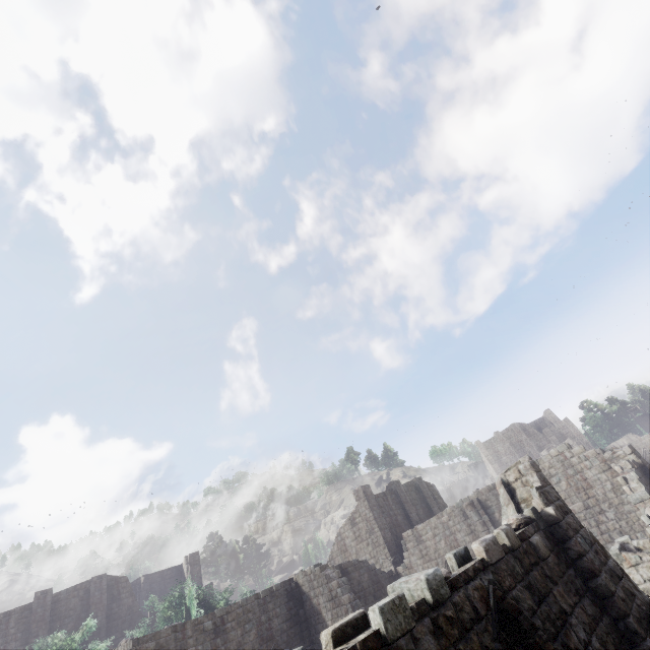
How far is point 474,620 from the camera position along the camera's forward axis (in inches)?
186

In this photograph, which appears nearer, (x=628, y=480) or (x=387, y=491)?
(x=628, y=480)

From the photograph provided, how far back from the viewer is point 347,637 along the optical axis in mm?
4012

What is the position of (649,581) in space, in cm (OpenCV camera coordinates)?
(1011, 799, 1012)

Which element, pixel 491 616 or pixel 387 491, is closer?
pixel 491 616

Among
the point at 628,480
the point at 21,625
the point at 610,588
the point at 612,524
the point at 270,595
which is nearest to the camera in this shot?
the point at 610,588

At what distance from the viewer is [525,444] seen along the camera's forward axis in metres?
74.6

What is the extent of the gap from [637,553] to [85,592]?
144ft

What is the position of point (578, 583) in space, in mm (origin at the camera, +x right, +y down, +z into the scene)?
(5443, 5552, 6980)

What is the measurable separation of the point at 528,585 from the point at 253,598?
813 inches

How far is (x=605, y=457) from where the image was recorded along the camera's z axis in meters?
18.7

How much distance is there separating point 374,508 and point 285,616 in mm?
12221

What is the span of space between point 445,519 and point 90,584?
115ft

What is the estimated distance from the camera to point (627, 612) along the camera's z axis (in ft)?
22.0

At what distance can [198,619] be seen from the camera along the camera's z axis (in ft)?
59.6

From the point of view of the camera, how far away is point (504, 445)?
75.8 m

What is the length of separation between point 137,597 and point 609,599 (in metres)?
51.6

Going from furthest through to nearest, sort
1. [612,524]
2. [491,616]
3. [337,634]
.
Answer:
[612,524], [491,616], [337,634]

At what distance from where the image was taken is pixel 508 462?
74.2m

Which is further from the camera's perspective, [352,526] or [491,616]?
[352,526]

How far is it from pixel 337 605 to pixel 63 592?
2968 centimetres

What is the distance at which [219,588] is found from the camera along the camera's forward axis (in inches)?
2763

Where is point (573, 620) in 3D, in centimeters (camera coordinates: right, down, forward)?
(465, 552, 608)
